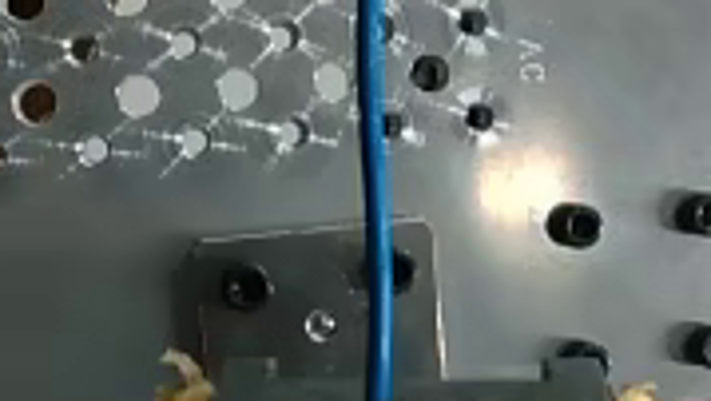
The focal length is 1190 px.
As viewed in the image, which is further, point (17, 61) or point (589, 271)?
point (589, 271)

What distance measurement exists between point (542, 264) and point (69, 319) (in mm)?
100

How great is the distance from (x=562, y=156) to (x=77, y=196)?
4.02 inches

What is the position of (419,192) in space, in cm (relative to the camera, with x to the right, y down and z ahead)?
(1.3, -0.2, 25.3)

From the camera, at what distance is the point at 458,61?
25.3 cm

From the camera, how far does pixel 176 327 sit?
0.807ft

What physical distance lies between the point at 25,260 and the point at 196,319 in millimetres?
36

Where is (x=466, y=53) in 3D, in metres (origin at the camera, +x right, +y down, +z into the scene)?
(0.023, -0.031, 0.253)

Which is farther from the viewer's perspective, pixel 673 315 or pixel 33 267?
pixel 673 315

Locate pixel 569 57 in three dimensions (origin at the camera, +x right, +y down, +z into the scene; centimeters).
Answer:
(4.6, -3.1, 25.7)

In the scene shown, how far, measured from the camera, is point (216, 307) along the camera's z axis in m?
0.243

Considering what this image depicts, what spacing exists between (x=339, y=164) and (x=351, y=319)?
3.2cm

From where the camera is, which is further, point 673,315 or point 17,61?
point 673,315

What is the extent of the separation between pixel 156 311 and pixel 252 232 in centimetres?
2.5

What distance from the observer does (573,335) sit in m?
0.260

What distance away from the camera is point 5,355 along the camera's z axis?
9.49 inches

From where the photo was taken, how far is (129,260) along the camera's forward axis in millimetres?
244

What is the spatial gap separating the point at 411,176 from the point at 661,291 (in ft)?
0.205

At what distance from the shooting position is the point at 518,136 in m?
0.256

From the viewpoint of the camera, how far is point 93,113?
24.2 cm

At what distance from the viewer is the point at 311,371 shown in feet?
0.804
